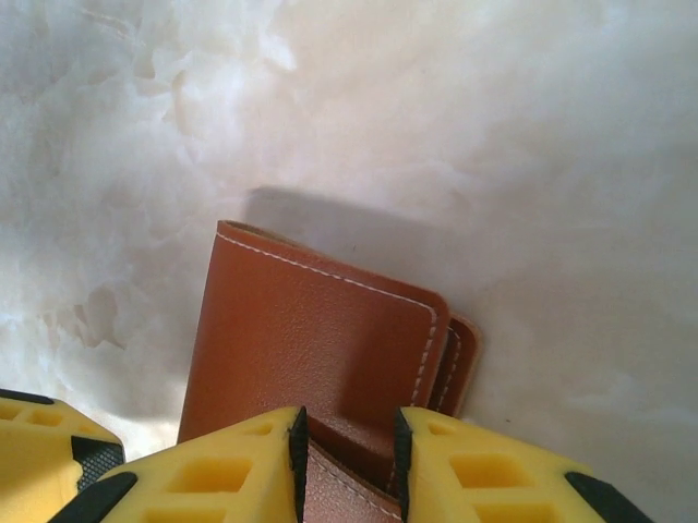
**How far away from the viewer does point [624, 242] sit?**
approx. 3 inches

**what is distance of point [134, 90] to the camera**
approx. 7 inches

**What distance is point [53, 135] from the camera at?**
approx. 8 inches

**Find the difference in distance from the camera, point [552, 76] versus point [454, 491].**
approx. 1 inch

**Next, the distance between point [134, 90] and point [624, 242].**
approx. 7 inches

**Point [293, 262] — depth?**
approx. 4 inches

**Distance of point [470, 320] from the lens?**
approx. 4 inches

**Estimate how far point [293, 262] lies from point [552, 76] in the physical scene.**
approx. 3 inches

